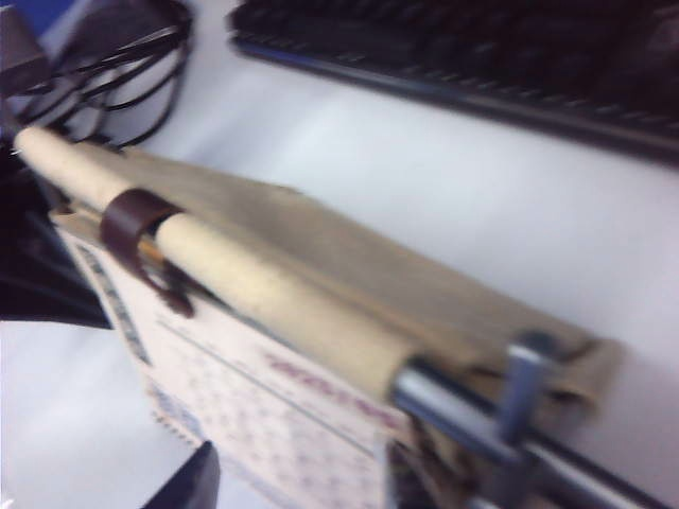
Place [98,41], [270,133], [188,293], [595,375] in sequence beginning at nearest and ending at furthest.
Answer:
[188,293]
[595,375]
[270,133]
[98,41]

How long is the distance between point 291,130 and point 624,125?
0.205 m

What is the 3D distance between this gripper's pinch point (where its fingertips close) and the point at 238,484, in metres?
0.165

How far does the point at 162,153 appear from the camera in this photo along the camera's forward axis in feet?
1.255

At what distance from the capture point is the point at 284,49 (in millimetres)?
348

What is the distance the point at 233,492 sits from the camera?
0.773ft

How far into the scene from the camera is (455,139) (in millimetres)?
280

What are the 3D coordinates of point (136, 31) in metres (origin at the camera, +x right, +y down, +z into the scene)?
(-0.190, -0.202, 0.441)

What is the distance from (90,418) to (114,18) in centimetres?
34.6

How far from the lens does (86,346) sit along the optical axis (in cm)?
31.8

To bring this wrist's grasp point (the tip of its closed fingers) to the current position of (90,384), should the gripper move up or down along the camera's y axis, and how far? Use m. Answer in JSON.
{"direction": "down", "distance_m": 0.045}

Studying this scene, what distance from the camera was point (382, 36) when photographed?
0.292m

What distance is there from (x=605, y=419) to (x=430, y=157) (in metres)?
0.160

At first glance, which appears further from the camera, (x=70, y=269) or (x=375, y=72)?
(x=375, y=72)

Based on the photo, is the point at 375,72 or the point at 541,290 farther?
the point at 375,72

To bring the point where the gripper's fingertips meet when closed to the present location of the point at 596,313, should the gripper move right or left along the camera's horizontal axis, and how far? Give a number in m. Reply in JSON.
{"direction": "right", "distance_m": 0.118}

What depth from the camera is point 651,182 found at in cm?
22.7

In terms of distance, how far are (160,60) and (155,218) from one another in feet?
1.236

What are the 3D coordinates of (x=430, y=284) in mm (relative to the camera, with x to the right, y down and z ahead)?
(41, 15, 233)

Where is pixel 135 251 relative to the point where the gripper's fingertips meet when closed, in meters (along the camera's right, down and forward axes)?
(-0.049, -0.037, 0.039)

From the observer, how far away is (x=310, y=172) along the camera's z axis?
0.313 meters

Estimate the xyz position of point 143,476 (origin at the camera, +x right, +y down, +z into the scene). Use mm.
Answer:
(-108, 120, 259)

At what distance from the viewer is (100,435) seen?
28.1 cm

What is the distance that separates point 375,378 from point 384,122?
9.55 inches

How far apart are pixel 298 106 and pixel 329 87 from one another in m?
0.026

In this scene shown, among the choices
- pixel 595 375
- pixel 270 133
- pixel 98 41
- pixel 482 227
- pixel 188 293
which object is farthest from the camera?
pixel 98 41

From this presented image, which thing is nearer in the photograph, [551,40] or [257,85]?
[551,40]
